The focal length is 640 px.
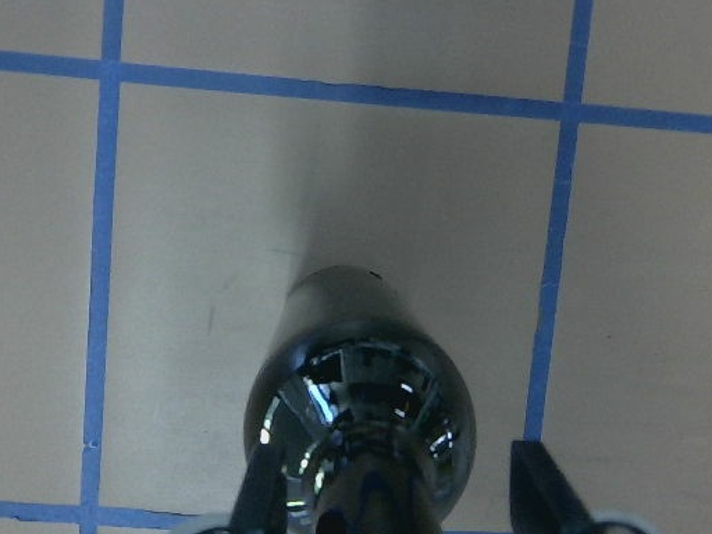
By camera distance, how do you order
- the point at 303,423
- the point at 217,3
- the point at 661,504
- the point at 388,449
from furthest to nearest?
the point at 661,504 → the point at 217,3 → the point at 303,423 → the point at 388,449

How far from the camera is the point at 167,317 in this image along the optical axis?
13.58 inches

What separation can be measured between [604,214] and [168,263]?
9.28 inches

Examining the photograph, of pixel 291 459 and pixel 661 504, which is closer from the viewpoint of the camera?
pixel 291 459

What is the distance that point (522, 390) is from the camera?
1.187ft

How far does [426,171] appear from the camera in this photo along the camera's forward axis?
1.119 ft

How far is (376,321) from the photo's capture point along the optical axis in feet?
0.661

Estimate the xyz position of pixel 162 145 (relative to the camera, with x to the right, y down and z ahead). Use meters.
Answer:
(-0.101, -0.063, 0.331)

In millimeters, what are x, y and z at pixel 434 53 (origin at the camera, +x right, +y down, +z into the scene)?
(41, -112, 332)

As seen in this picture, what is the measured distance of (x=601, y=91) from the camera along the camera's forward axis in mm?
340

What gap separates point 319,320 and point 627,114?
22.8 cm

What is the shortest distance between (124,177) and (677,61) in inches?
11.77

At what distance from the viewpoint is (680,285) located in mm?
358

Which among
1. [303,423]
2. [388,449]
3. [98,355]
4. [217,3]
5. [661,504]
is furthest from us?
[661,504]

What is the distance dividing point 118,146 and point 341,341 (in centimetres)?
20.0

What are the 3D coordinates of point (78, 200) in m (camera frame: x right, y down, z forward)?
(-0.145, -0.035, 0.333)

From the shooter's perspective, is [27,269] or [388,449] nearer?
[388,449]

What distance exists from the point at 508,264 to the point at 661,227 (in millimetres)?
87

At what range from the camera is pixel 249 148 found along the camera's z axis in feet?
1.096

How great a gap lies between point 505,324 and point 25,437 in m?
0.268

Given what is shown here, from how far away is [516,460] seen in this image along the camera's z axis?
15.2 cm

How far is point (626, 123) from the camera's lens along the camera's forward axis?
343 mm

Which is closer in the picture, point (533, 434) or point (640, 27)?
point (640, 27)
